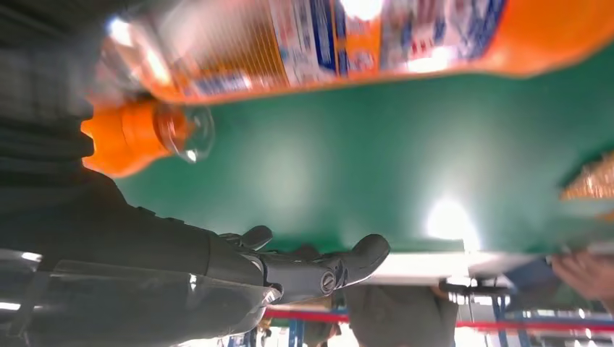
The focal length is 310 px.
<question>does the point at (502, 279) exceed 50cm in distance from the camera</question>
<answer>Yes</answer>
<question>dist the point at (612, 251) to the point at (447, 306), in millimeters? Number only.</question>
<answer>967</answer>
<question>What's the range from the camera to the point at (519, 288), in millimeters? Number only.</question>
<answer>872</answer>
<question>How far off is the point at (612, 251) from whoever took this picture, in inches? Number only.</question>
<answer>23.7</answer>
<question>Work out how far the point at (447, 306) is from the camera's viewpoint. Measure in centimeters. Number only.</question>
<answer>145.1</answer>
